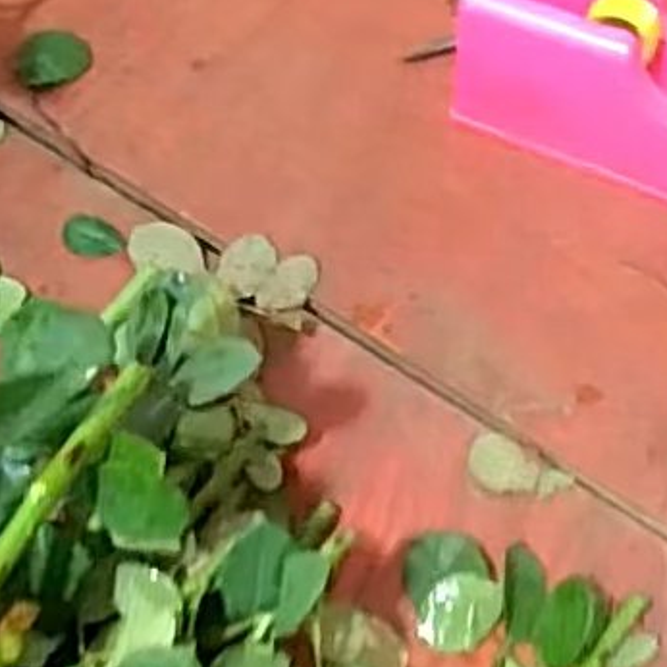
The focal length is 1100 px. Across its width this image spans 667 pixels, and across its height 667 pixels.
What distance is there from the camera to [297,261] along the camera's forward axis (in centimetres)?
61.2

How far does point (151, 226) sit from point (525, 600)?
0.973 ft

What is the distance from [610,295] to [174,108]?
28.1cm

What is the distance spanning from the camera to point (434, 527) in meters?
0.539

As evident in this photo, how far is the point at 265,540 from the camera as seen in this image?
0.425 m

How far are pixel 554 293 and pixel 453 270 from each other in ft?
0.185

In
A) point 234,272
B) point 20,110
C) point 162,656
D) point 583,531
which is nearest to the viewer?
point 162,656

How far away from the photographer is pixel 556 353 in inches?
22.58

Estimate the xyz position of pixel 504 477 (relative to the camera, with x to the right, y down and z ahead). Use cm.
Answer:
(8.6, 7.2, 54.5)

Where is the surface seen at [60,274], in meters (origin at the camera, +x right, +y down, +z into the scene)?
(-0.149, -0.031, 0.634)

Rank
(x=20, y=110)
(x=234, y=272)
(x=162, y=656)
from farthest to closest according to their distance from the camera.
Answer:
(x=20, y=110) → (x=234, y=272) → (x=162, y=656)

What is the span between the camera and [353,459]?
1.843ft

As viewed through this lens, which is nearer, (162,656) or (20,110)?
(162,656)

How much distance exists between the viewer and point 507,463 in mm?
548

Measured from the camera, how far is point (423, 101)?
2.149 ft

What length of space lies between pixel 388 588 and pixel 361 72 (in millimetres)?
313

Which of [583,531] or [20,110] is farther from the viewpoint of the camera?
[20,110]

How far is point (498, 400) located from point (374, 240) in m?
0.118

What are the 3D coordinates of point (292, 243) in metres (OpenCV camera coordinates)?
(-0.022, -0.049, 0.623)

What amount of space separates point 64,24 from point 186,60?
0.273 ft

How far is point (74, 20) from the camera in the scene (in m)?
0.715

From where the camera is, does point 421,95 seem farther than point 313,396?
Yes

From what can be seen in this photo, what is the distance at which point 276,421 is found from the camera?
1.773 feet
